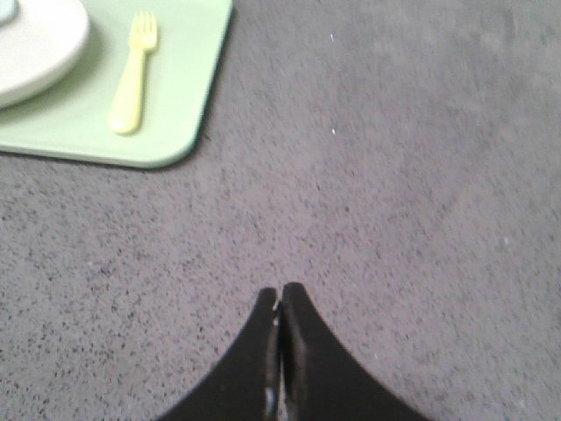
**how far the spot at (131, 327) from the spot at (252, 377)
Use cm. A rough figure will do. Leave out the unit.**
20

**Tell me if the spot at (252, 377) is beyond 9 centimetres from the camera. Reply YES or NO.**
NO.

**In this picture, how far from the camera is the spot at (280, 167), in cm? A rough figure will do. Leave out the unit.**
34

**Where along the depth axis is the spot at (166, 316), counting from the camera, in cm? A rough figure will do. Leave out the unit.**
25

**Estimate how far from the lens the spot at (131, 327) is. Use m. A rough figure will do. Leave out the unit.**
0.25

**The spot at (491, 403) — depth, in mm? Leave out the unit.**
237

